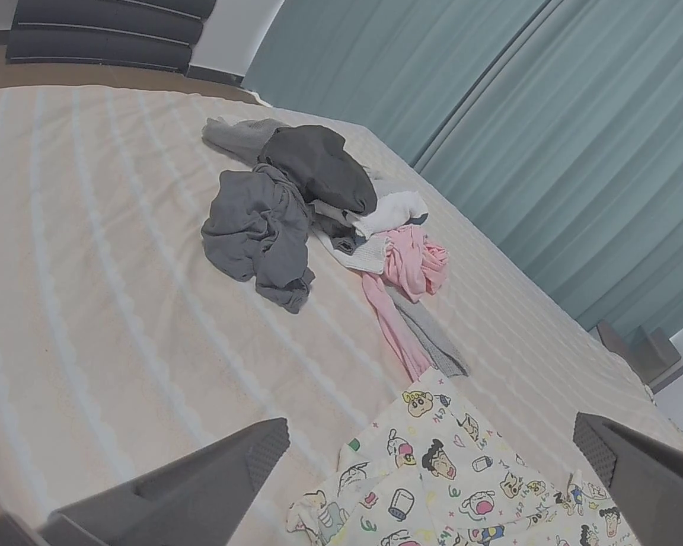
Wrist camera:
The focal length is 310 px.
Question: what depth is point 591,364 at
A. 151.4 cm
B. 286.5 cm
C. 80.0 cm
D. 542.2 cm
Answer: C.

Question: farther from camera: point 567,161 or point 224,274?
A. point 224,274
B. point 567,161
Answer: B.

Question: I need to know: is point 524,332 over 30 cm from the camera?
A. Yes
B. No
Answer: A.

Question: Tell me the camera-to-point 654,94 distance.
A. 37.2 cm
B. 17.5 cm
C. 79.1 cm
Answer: C.

